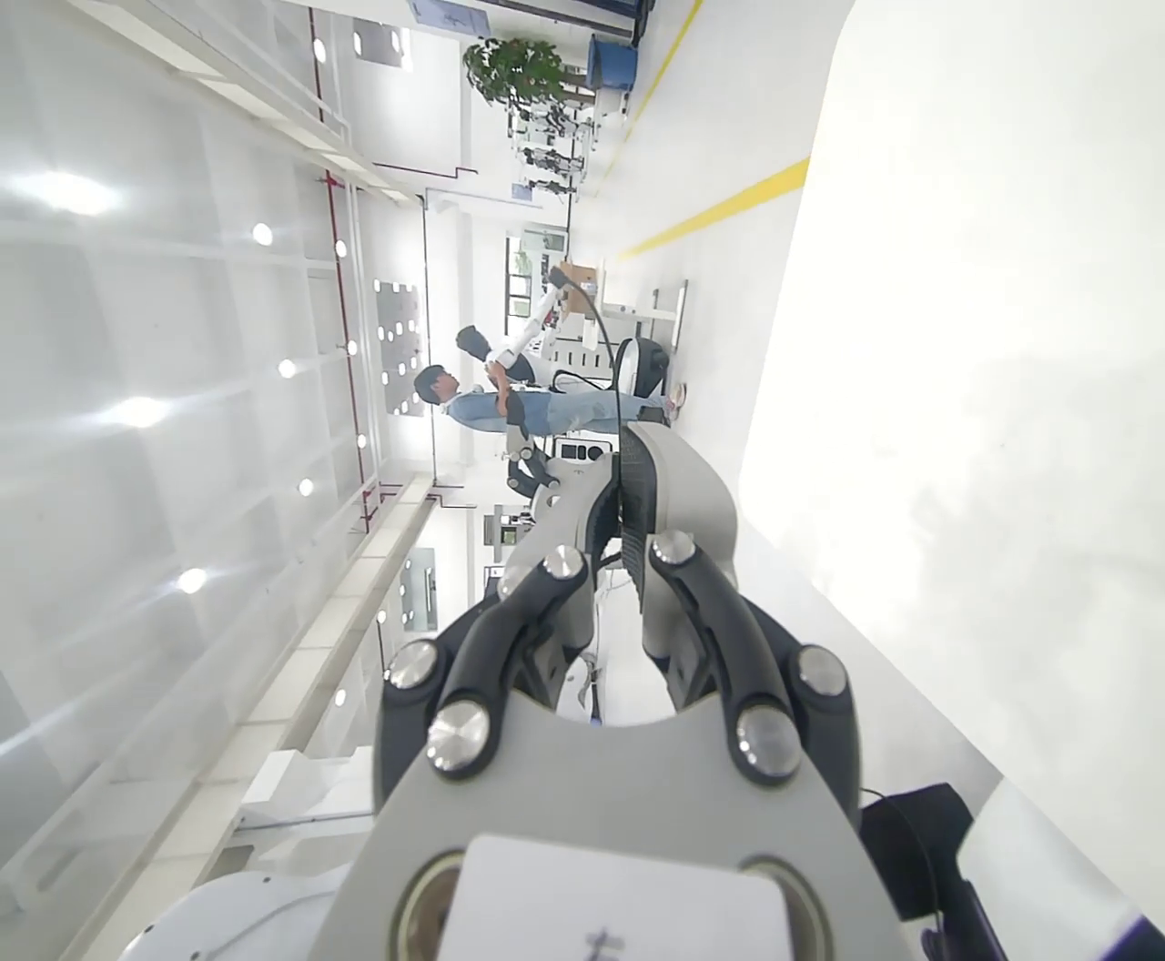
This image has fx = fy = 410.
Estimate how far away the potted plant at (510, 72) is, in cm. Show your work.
Actual span ≈ 110.3 cm
Edge pixels: (466, 71), (569, 74)
Span in the image = √((569 - 466)² + (74 - 71)²) = 103 px
Distance from the camera = focal length · actual span / span in the image = 410 · 110.3 / 103 = 439.1 cm
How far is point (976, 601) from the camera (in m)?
0.273
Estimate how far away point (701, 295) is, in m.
2.470
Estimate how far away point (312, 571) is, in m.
5.452
